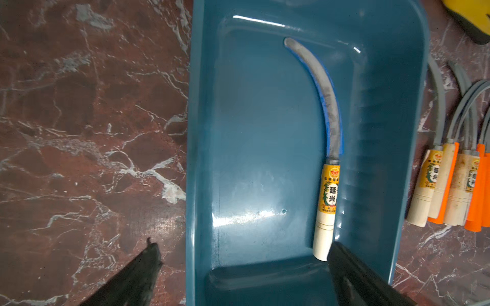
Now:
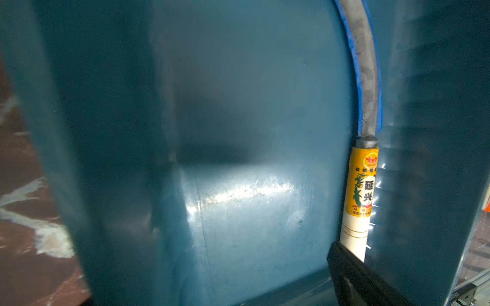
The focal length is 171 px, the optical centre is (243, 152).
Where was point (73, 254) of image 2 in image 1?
[176, 202]
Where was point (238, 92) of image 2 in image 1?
[272, 121]
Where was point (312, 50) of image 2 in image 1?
[313, 102]
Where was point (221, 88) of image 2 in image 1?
[264, 118]
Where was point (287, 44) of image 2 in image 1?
[299, 98]
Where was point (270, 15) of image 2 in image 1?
[291, 84]
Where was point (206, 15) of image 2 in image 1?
[260, 85]
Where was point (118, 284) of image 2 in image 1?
on the gripper
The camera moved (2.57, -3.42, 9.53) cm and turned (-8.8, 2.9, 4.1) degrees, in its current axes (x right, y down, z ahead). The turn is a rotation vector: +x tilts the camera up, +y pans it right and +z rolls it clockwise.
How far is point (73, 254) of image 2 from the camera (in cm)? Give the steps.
Same point in image 1: (176, 202)
Lens distortion: small, but non-square pixels can throw off triangulation
Estimated depth: about 11.3 cm
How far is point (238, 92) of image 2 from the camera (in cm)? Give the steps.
Same point in image 1: (272, 121)
Lens distortion: small
Corrected for the turn = (272, 121) rotated by (8.8, -2.9, -4.1) degrees = (261, 91)
Shift in x = 261 - 238 = 23 px
Pixels from centre = 261 - 243 = 18 px
Depth = (focal length * move right - pixels from centre * move ahead) / shift = (171 * 2.57 - 18 * 9.53) / 23 = (439.47 - 171.54) / 23 = 267.93 / 23 = 11.6 cm
